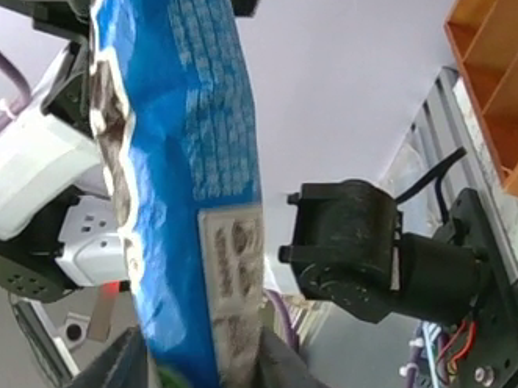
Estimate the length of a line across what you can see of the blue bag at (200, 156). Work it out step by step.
True size: about 2.7 cm
Edges: (104, 165), (255, 152)
Size in pixels = sqrt((255 - 104)^2 + (165 - 152)^2) = 152 px
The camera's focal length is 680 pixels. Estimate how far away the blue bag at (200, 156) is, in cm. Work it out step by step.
Distance from the camera = focal length * true size / size in pixels = 680 * 2.7 / 152 = 12.1 cm
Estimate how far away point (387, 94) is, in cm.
76.3
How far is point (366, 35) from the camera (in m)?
0.719
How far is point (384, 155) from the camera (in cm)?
81.6
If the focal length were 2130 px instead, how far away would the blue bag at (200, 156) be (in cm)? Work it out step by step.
Distance from the camera = focal length * true size / size in pixels = 2130 * 2.7 / 152 = 37.8 cm
